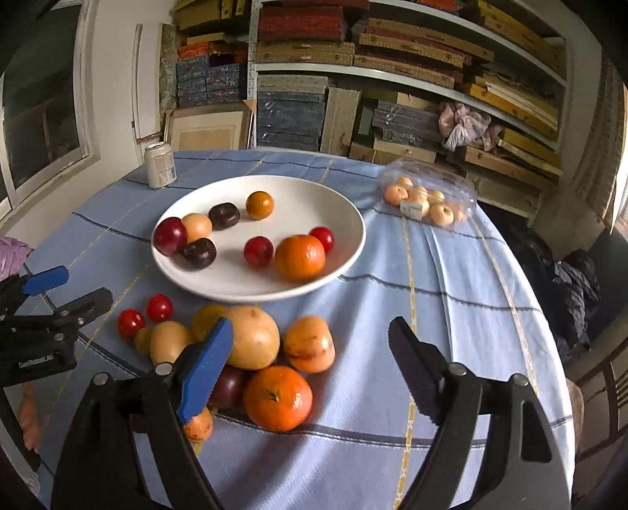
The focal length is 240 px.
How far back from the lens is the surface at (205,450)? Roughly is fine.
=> 0.12 metres
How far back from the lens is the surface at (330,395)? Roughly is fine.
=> 0.16 metres
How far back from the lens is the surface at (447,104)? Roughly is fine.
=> 0.95 metres
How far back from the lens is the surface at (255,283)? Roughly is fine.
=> 0.23 metres
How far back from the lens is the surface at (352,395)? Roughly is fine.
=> 0.16 metres
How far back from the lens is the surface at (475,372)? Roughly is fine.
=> 0.17 metres
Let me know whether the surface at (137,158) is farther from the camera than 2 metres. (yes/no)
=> No
